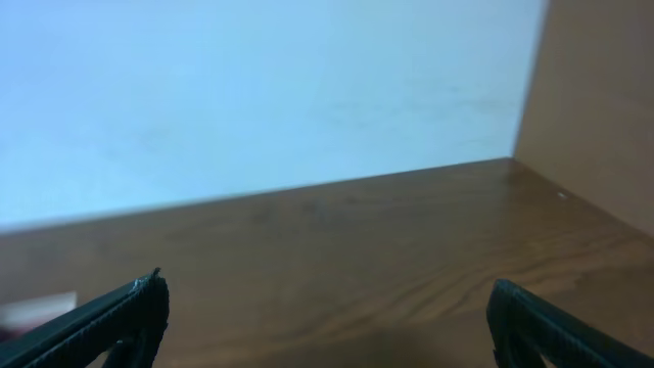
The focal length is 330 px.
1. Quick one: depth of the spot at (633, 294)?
379 millimeters.
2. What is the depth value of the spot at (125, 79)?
499 millimeters.
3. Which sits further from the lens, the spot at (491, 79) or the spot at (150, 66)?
The spot at (491, 79).
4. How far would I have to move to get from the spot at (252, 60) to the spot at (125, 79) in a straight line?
194 millimeters.
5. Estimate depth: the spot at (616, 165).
503 millimeters.
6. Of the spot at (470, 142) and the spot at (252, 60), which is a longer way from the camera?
The spot at (470, 142).
